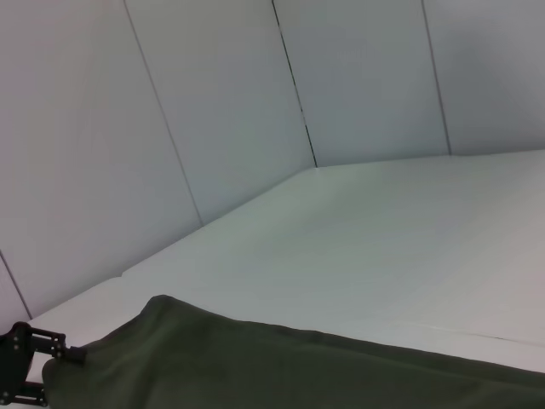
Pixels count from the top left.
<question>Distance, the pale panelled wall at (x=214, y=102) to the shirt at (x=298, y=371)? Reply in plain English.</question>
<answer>81.7 centimeters or so.</answer>
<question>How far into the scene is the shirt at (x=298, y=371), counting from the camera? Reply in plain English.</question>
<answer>About 52.0 centimeters from the camera.</answer>
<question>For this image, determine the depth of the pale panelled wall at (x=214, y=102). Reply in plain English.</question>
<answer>Roughly 120.9 centimeters.</answer>
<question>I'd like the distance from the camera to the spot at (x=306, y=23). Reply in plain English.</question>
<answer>Depth: 124.0 centimeters.</answer>
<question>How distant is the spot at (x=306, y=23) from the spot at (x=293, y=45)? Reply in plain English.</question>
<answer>Roughly 7.3 centimeters in a straight line.</answer>
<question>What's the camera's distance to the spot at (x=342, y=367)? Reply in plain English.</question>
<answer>50.3 centimeters, roughly.</answer>
